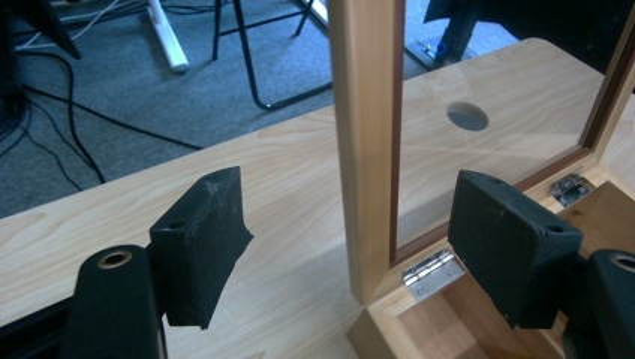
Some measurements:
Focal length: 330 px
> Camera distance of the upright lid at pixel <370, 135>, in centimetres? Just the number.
12.3
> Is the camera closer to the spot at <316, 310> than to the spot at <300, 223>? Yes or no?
yes
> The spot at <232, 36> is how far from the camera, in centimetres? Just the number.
145.7
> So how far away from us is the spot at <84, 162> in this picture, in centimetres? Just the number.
101.9
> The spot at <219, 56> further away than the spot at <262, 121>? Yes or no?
yes
